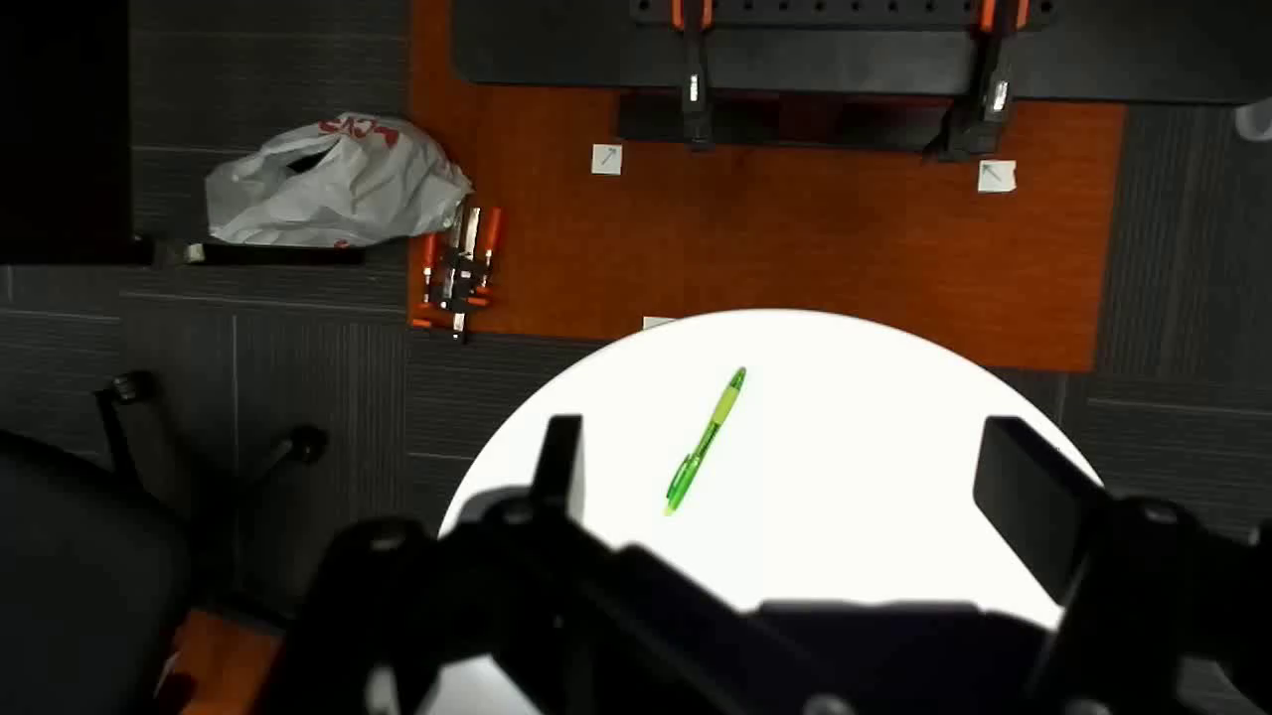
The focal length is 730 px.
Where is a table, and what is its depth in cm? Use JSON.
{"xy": [845, 397], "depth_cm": 57.5}
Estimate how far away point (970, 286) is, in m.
1.286
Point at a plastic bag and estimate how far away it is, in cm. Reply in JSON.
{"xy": [338, 184], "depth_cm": 108.9}
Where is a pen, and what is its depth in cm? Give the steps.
Pixel: (706, 442)
Edges: (666, 510), (743, 368)
Apparent size = sqrt((743 - 666)^2 + (510 - 368)^2) = 162 px
True size ≈ 13.5 cm
Depth = focal length * true size / apparent size = 730 * 13.5 / 162 = 60.8 cm
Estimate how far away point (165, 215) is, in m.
1.434
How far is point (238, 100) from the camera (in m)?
1.383
